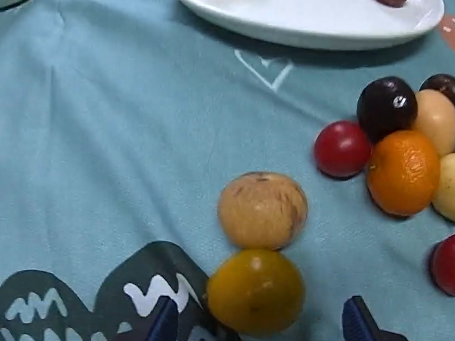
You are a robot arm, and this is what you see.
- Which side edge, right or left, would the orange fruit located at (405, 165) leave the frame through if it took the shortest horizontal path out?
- Right.
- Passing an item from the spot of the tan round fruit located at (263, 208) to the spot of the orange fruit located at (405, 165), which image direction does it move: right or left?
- Right.
